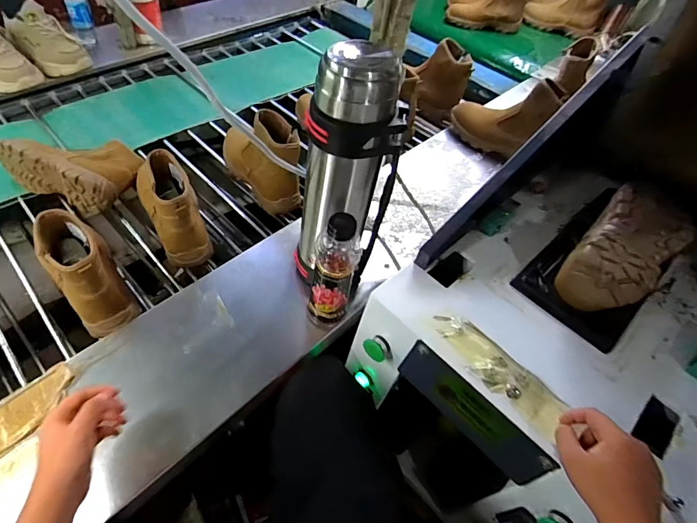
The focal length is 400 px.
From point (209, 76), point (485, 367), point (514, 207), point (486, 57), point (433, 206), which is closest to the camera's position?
point (485, 367)

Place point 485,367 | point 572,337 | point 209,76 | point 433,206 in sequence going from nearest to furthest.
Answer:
point 485,367
point 572,337
point 433,206
point 209,76

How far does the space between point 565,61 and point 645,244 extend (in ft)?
2.622

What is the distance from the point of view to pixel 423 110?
4.188 ft

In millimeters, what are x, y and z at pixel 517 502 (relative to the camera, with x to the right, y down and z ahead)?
(230, 332, 586)

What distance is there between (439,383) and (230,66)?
118.4 cm

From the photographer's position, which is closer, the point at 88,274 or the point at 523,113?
the point at 88,274

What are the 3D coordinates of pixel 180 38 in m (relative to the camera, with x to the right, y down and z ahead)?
(-0.565, -0.748, 1.307)

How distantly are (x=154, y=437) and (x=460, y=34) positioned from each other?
181.5cm

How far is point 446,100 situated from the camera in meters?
1.196

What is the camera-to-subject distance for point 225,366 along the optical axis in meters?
0.629

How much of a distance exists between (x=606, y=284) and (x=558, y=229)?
19.2 cm

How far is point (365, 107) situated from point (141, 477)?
569mm

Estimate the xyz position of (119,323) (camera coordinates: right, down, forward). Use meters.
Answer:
(-0.383, 0.103, 0.639)

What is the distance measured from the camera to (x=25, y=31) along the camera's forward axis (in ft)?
3.305

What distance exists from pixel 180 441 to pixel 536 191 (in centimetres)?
74.3

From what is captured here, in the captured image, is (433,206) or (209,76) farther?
(209,76)

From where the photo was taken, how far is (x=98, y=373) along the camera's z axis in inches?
22.90

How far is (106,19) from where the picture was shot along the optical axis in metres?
1.167

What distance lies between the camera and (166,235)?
0.712m

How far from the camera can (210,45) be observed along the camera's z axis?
133.6 centimetres

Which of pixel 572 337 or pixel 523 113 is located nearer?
pixel 572 337

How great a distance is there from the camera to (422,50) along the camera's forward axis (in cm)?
145.1
